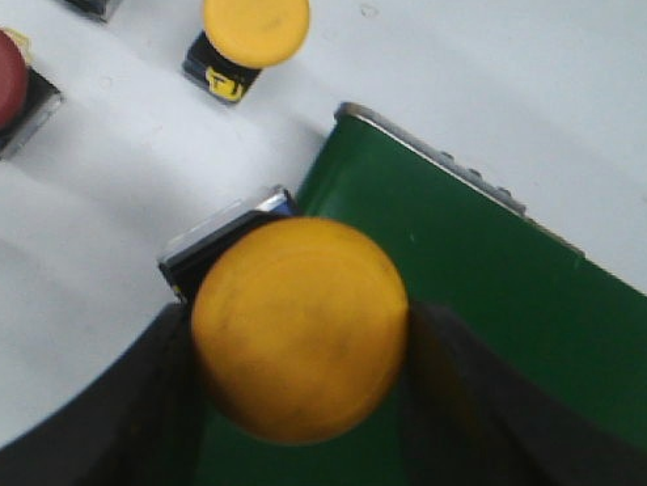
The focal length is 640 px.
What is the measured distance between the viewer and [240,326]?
0.360 feet

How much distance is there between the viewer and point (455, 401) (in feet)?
0.315

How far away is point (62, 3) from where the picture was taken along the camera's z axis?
0.266 meters

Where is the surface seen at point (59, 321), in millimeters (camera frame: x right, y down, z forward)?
(-111, 33, 271)

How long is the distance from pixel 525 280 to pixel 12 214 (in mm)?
209

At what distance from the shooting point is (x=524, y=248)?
0.251m

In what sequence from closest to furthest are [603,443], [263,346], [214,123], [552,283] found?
1. [603,443]
2. [263,346]
3. [552,283]
4. [214,123]

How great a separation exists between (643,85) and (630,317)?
0.492ft

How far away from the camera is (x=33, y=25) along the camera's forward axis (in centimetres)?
26.3

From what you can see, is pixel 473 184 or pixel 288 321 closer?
pixel 288 321

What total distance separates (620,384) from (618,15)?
0.198m

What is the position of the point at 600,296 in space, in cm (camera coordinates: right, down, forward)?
(10.9, 2.1, 26.1)

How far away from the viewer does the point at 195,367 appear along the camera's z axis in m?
0.114

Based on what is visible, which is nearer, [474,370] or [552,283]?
[474,370]

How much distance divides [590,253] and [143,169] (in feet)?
0.751

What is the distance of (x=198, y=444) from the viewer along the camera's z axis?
12.0 centimetres

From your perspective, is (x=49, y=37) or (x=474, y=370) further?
(x=49, y=37)

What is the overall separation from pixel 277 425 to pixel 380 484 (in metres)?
0.141

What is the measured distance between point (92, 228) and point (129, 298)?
34 mm

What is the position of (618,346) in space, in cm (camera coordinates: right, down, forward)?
(11.7, 4.1, 26.5)

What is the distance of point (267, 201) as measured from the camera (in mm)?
151

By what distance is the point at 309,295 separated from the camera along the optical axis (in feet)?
0.366

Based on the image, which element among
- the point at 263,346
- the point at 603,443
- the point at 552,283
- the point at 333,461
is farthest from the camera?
the point at 552,283
